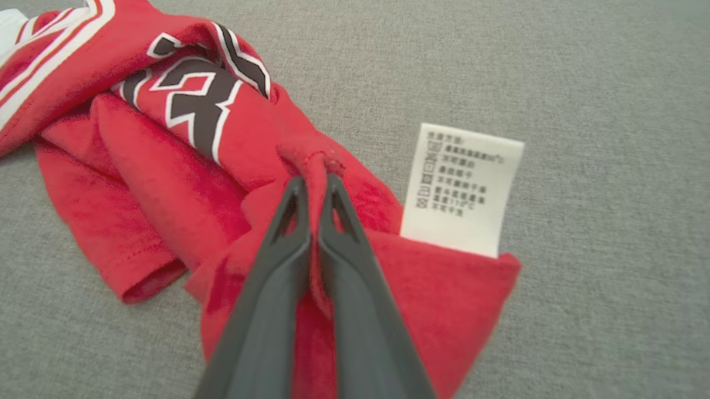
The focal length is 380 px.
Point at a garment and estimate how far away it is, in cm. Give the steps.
Position in the image: (175, 140)
Edges: (135, 301), (249, 45)
Size in pixels = √((249 − 135)² + (301 − 45)²) = 280 px
Physical size ≈ 12.0 cm
Depth = focal length × physical size / size in pixels = 380 × 12.0 / 280 = 16.3 cm
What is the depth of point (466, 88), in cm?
21.9
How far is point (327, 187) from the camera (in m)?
0.094
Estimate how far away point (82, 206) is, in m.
0.179
